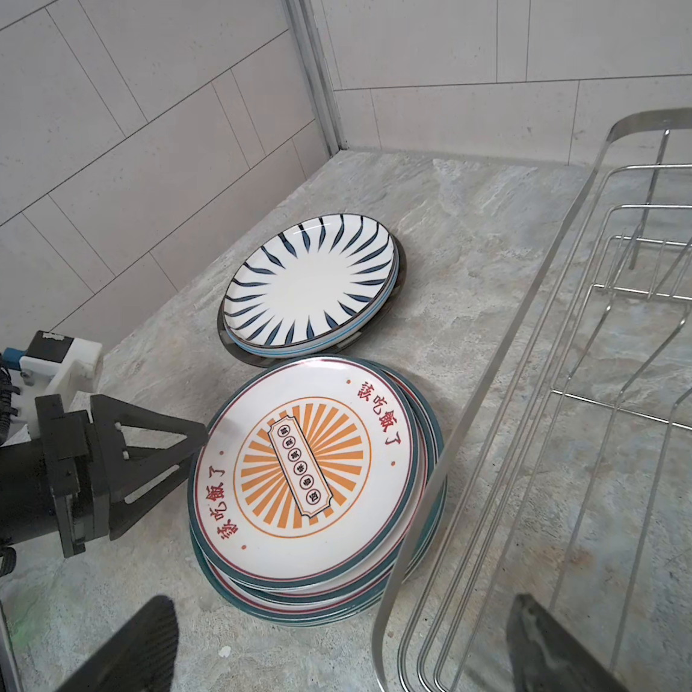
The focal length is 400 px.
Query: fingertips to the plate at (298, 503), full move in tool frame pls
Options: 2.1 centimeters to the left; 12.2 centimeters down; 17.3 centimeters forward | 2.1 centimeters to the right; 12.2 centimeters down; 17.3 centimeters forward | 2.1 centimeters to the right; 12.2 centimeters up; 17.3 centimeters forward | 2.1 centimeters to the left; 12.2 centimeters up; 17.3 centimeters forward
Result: 2.1 centimeters to the left; 12.2 centimeters down; 17.3 centimeters forward
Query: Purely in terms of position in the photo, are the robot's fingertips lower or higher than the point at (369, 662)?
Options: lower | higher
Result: higher
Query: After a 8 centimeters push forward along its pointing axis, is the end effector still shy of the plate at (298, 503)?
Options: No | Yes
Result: Yes
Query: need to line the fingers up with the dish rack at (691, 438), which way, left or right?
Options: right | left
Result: right
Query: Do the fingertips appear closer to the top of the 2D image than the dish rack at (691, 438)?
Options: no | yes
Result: no
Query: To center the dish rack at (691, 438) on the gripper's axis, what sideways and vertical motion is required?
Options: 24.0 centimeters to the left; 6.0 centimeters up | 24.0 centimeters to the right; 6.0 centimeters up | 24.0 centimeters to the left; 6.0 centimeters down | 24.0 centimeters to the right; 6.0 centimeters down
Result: 24.0 centimeters to the right; 6.0 centimeters down
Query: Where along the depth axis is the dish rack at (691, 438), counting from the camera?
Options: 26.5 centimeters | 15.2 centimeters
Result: 26.5 centimeters
